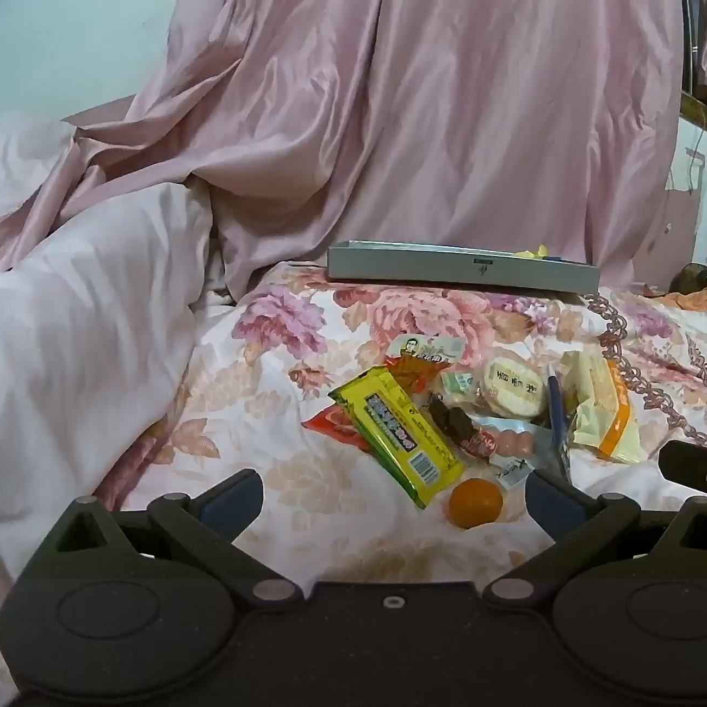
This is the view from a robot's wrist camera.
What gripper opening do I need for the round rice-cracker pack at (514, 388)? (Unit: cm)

7.3

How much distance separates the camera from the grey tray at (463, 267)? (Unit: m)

0.461

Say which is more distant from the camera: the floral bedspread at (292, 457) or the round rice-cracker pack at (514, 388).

round rice-cracker pack

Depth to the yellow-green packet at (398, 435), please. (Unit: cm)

29.9

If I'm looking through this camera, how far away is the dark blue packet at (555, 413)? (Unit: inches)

13.0

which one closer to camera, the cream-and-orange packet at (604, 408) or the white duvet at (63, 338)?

white duvet

